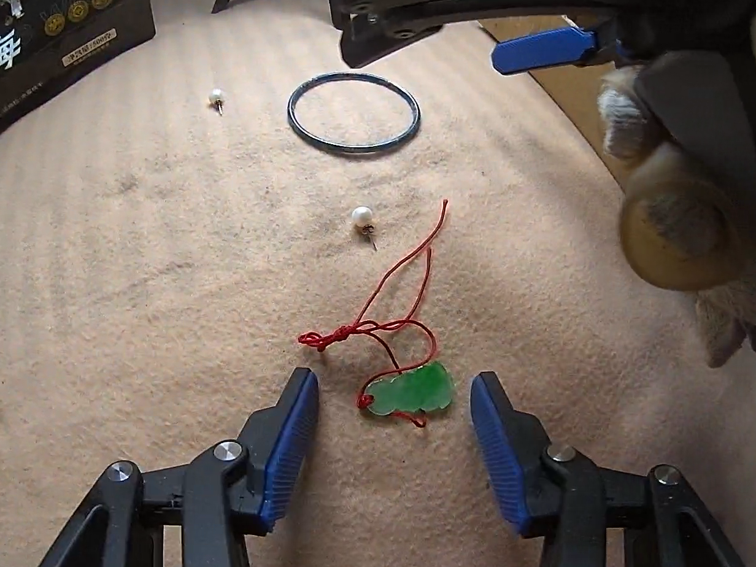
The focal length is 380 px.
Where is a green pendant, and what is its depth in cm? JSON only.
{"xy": [426, 387], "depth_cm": 12.9}
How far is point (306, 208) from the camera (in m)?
0.155
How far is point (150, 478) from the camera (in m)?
0.067
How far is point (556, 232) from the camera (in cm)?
17.3
